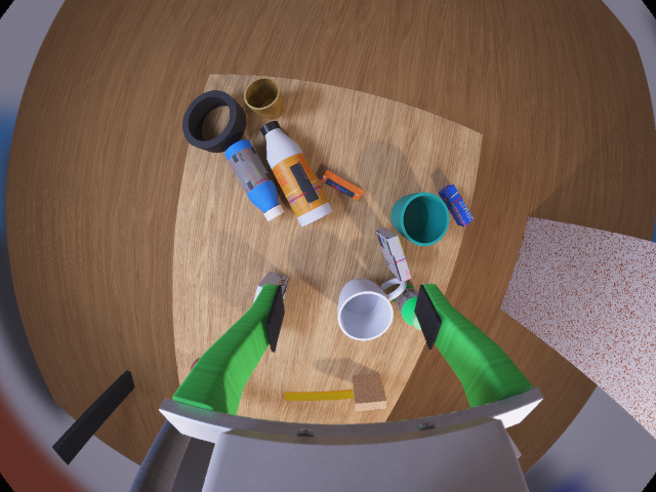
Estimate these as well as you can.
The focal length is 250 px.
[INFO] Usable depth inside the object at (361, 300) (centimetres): 7.2 centimetres
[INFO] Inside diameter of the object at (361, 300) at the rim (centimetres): 7.5 centimetres
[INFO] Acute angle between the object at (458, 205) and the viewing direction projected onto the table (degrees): 41°
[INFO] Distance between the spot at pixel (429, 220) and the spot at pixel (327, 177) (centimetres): 18.3 centimetres
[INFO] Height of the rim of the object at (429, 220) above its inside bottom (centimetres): 6.5 centimetres
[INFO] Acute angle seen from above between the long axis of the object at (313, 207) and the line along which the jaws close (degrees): 63°
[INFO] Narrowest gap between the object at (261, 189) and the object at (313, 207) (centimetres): 0.8 centimetres
